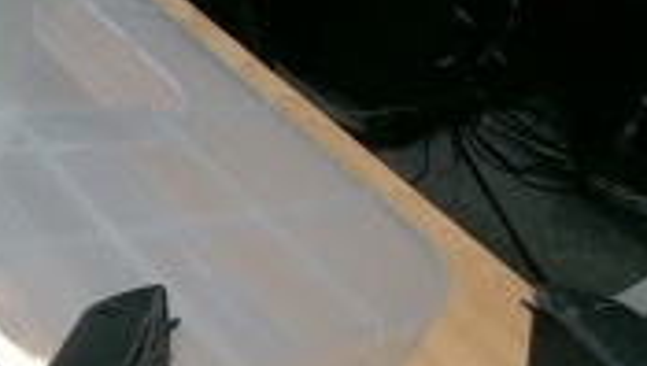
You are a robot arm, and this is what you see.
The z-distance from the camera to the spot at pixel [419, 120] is 185.7 cm.
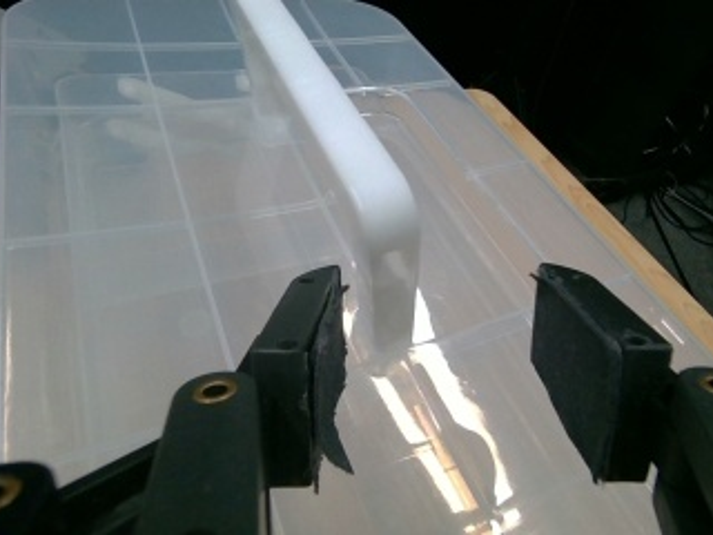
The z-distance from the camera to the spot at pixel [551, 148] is 160.0 cm.
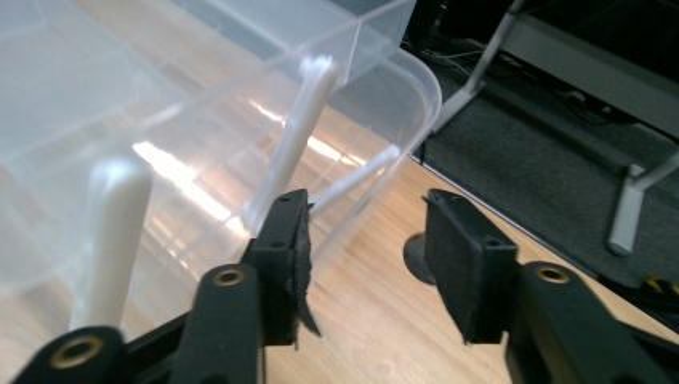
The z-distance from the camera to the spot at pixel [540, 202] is 126.4 cm.
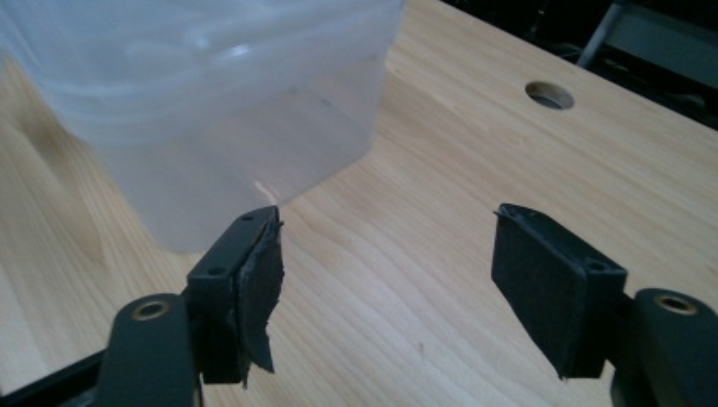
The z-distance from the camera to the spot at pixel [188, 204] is 19.2 cm.
